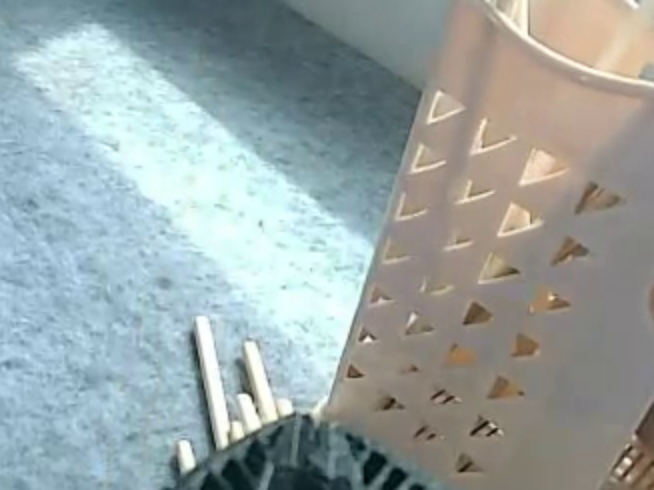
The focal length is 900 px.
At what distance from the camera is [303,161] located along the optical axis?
469mm

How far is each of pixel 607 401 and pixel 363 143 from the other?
30.4 centimetres

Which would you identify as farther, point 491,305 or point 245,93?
point 245,93

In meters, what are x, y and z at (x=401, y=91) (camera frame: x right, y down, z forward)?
(0.048, -0.100, 0.588)

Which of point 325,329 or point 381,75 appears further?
point 381,75

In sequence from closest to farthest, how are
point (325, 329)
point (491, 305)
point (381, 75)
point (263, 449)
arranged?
point (263, 449) < point (491, 305) < point (325, 329) < point (381, 75)

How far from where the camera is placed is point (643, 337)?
212mm

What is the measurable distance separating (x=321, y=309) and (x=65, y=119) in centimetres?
16.6

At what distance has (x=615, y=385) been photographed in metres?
0.221

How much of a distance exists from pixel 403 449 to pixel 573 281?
8.7 centimetres

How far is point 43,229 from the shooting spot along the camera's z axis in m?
0.360

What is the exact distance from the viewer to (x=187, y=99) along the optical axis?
1.620ft

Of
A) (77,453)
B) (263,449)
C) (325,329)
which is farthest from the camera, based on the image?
(325,329)

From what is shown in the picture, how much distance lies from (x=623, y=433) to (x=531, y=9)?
0.122 m

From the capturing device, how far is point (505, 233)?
0.230 meters

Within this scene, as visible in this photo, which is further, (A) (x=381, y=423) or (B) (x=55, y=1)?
(B) (x=55, y=1)

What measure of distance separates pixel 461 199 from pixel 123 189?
0.678 ft

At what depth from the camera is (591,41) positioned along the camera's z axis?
271 millimetres

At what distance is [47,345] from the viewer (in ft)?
1.007

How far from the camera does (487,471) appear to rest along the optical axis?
0.257 m

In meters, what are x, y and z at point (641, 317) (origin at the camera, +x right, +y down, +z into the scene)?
(0.075, 0.017, 0.211)

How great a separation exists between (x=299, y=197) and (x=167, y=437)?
17.6 centimetres

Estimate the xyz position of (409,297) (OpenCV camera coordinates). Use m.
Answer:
(0.024, 0.015, 0.257)
